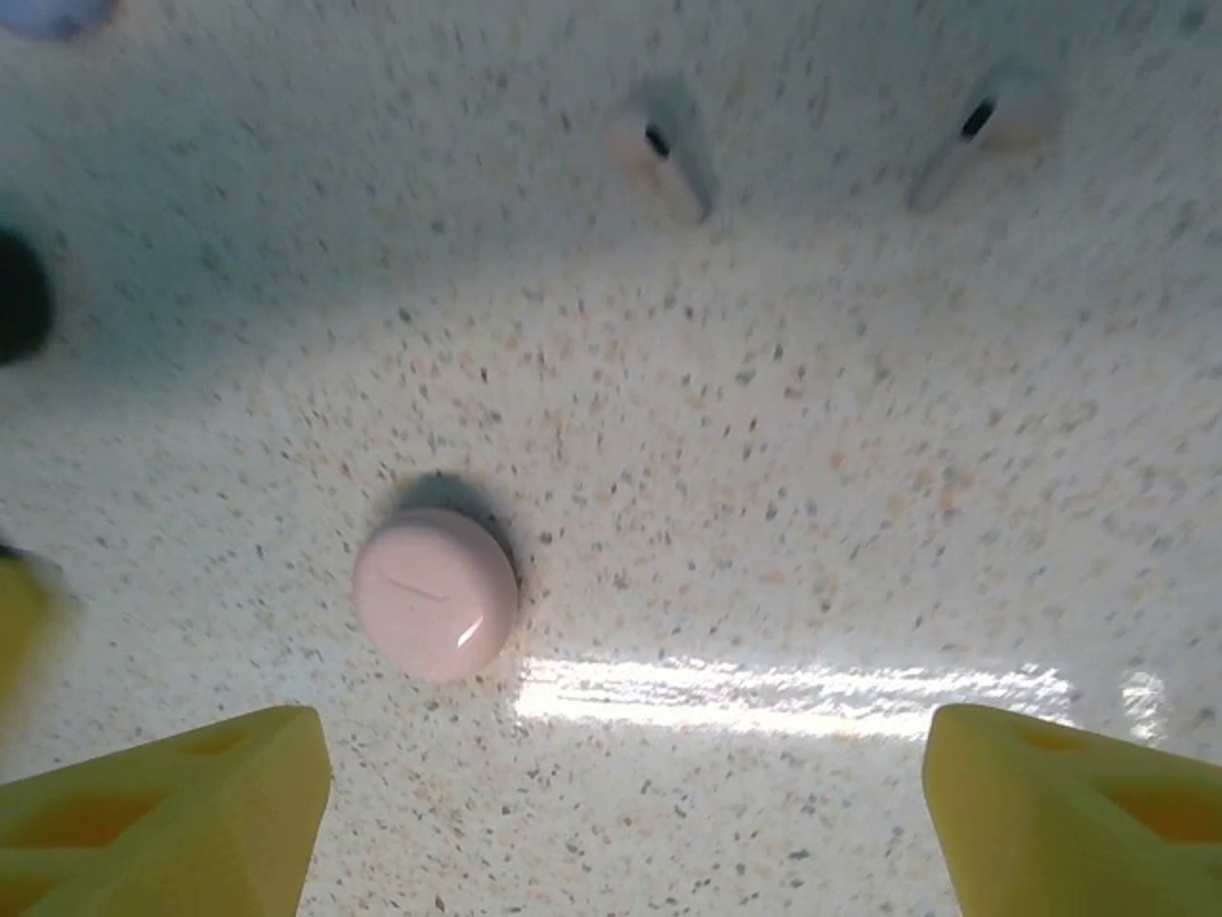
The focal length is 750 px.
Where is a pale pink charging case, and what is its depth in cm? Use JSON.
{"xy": [434, 583], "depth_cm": 20.1}
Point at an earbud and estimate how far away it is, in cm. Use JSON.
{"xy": [646, 148], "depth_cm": 17.1}
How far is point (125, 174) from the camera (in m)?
0.235
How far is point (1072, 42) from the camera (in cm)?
15.1
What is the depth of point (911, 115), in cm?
16.2
